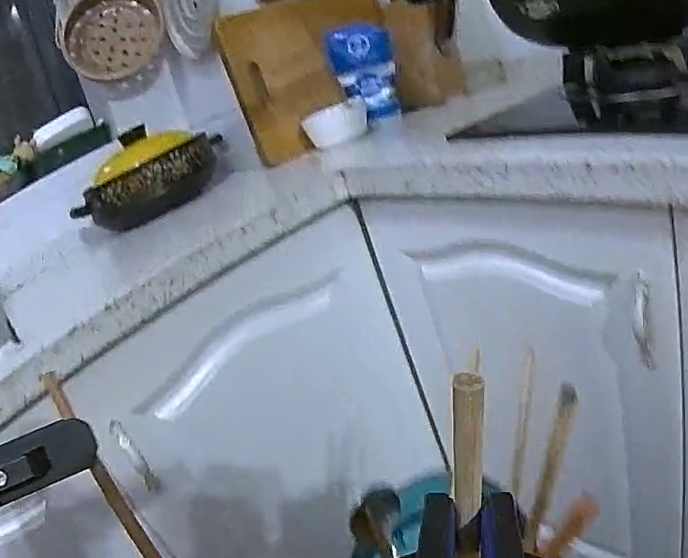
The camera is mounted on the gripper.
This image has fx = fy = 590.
The distance from the camera to pixel <366, 130> minus the distance to pixel <594, 239> comes out to 17.2 in.
Of pixel <238, 404> and pixel <124, 139>, the one in front from the camera's view is pixel <238, 404>.
Of pixel <355, 477> and pixel <545, 231>, the one in front from the camera's view is pixel <545, 231>.
